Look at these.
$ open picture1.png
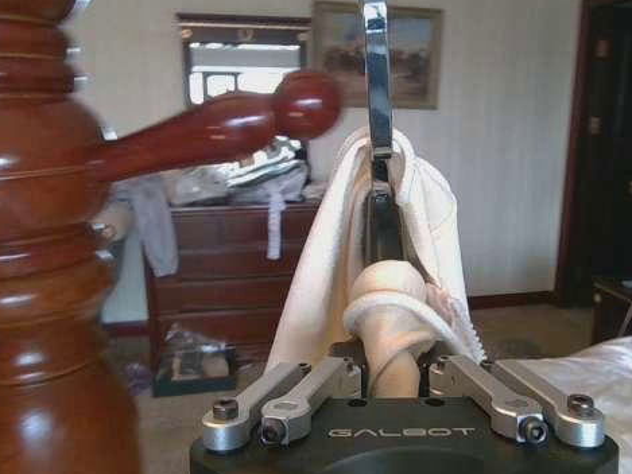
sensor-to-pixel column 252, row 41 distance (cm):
309
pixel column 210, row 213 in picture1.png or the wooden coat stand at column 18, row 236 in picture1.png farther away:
pixel column 210, row 213 in picture1.png
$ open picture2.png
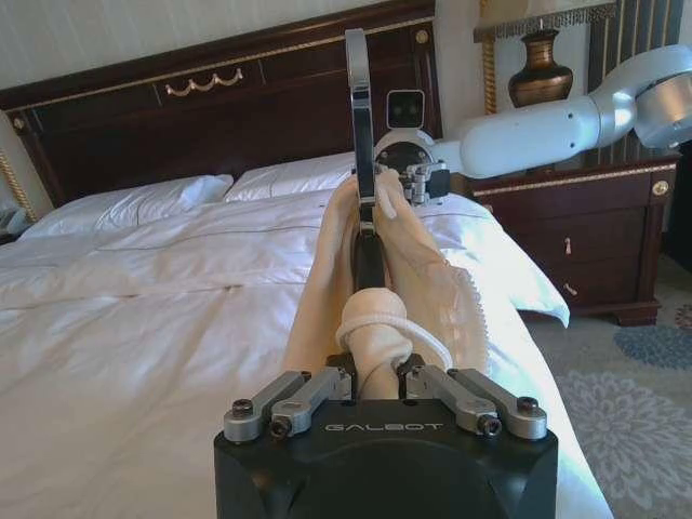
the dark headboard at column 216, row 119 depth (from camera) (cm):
186
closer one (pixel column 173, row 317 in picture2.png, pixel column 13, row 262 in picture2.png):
pixel column 173, row 317 in picture2.png
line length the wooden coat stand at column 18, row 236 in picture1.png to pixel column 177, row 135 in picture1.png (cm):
8
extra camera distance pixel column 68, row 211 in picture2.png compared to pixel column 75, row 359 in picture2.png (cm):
102
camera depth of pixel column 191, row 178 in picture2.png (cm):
190
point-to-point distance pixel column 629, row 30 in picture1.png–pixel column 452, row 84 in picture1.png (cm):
119
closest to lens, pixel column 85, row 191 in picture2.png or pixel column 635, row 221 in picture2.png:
pixel column 635, row 221 in picture2.png
